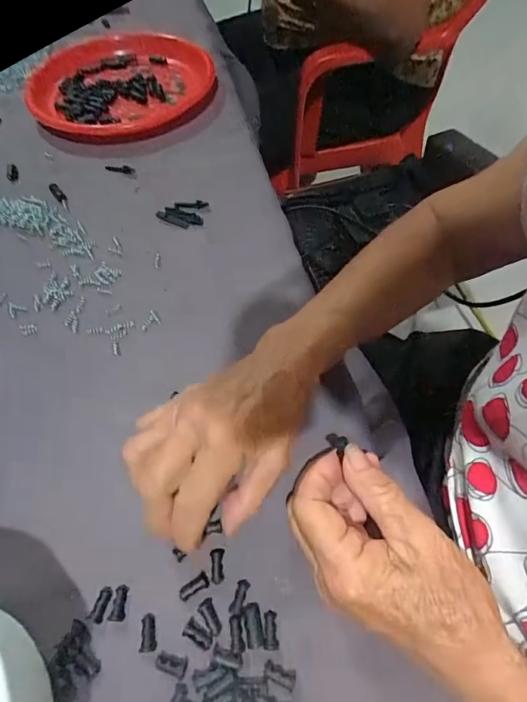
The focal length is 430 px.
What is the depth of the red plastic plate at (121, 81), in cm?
52.5
